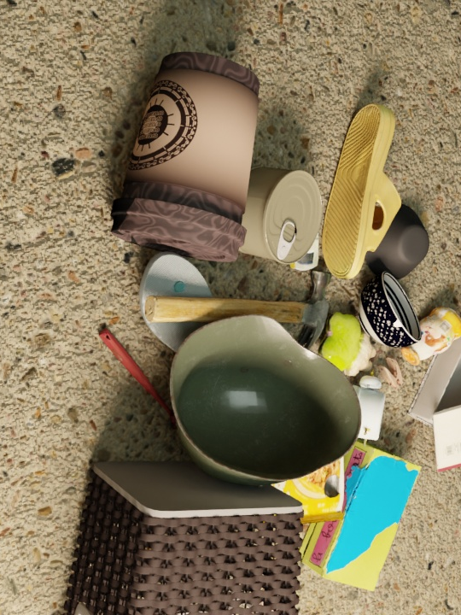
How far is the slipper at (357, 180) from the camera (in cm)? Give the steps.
Opposite edges: (387, 107), (342, 279)
Real size across the view ≈ 26.2 cm
Size in the image = √((387 − 342)² + (279 − 107)²) = 178 px
Focal length ≈ 780 px
Distance from the camera = focal length × real size / size in the image = 780 × 26.2 / 178 = 114.8 cm
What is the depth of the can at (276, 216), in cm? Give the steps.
Opposite edges: (281, 169), (281, 263)
Real size across the view ≈ 12.9 cm
Size in the image = 263 − 169 = 94 px
Distance from the camera = focal length × real size / size in the image = 780 × 12.9 / 94 = 107.0 cm
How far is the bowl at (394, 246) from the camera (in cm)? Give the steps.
Opposite edges: (417, 214), (375, 274)
Real size across the view ≈ 11.5 cm
Size in the image = √((417 − 375)² + (274 − 214)²) = 73 px
Distance from the camera = focal length × real size / size in the image = 780 × 11.5 / 73 = 122.9 cm
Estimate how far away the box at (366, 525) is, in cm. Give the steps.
Opposite edges: (381, 450), (331, 580)
Real size across the view ≈ 22.4 cm
Size in the image = √((381 − 331)² + (580 − 450)²) = 139 px
Distance from the camera = focal length × real size / size in the image = 780 × 22.4 / 139 = 125.7 cm
